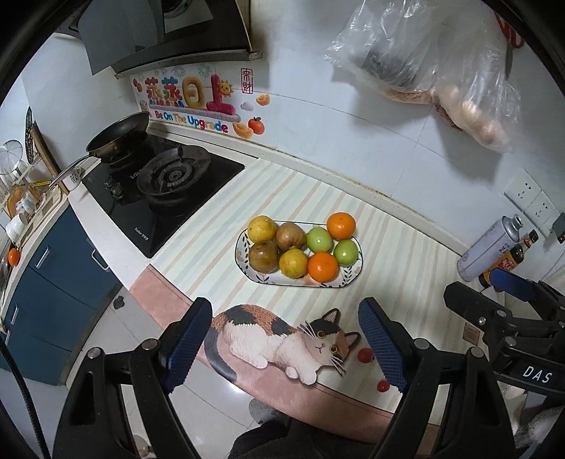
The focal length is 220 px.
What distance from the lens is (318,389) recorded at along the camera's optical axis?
1.086ft

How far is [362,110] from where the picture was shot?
408mm

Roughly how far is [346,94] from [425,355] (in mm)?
510

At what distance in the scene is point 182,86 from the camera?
0.587 meters

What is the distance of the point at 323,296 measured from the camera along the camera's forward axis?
1.436 ft

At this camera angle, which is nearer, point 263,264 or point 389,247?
point 263,264

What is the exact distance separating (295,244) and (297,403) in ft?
1.047

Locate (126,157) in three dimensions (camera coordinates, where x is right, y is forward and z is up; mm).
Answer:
(-615, 636, 323)

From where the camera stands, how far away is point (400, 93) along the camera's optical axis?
0.968ft

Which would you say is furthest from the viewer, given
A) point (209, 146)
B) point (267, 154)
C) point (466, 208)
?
point (209, 146)

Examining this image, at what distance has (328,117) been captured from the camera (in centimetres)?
47.0

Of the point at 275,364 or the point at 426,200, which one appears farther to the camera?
the point at 426,200

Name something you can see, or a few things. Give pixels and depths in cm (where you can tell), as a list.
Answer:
- frying pan [118, 136]
- gas hob [165, 197]
- oval patterned plate [348, 277]: 44.2 cm

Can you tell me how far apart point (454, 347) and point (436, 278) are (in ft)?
0.631

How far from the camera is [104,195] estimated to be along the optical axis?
0.583 metres

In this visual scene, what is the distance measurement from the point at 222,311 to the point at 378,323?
1.235 ft

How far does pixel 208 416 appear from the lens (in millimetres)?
820

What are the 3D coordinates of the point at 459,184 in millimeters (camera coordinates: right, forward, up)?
(426, 385, 135)
